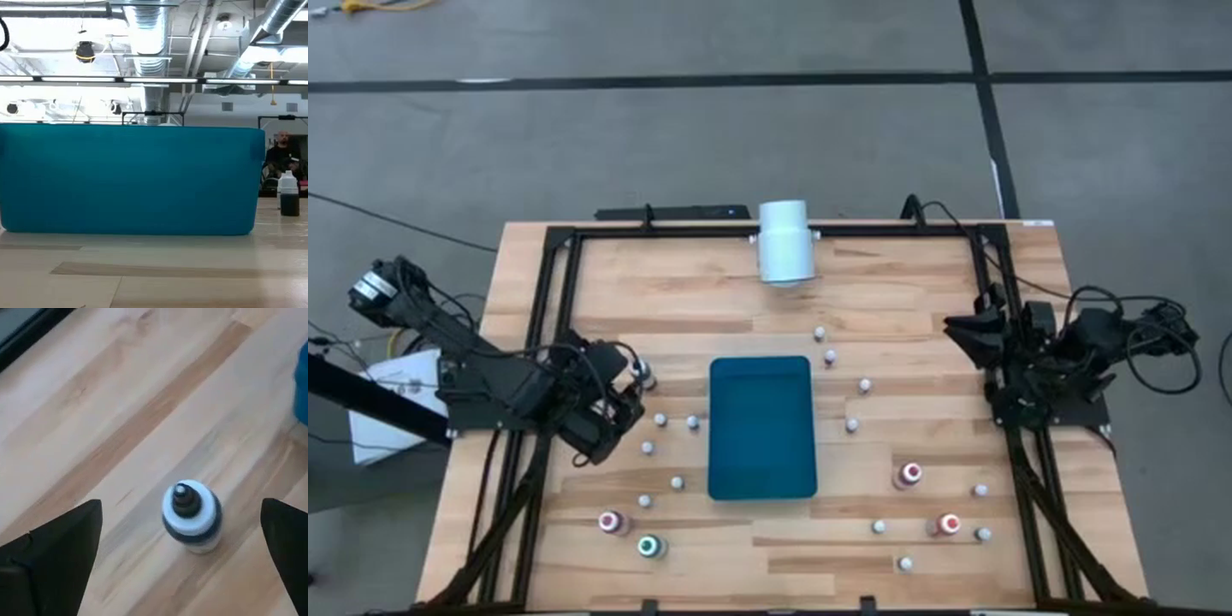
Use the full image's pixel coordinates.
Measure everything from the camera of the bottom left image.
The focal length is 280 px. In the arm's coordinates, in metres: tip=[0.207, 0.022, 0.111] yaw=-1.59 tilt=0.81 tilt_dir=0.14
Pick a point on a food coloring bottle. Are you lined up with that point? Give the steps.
Food coloring bottle: pixel (191, 516)
Going straight down, the gripper lands at: (190, 531)
Gap right in the image ≈ 0.001 m
Gap up in the image ≈ 0.007 m
Image right, in the arm's axes = (cos(yaw), sin(yaw)) = (cos(-1.59), sin(-1.59)) = (-0.019, -1.000)
Image up, in the arm's axes = (-sin(yaw), cos(yaw)) = (1.000, -0.019)
Move = gap right × image right + gap up × image up = 0.001 × (-0.019, -1.000) + 0.007 × (1.000, -0.019) = (0.007, -0.001) m
Goal = tip + move = (0.207, 0.022) + (0.007, -0.001) = (0.214, 0.021) m
Length of the move = √(0.007² + (-0.001)²) = 0.007 m
Lined up (within 0.02 m)? 0.007 < 0.02, so yes
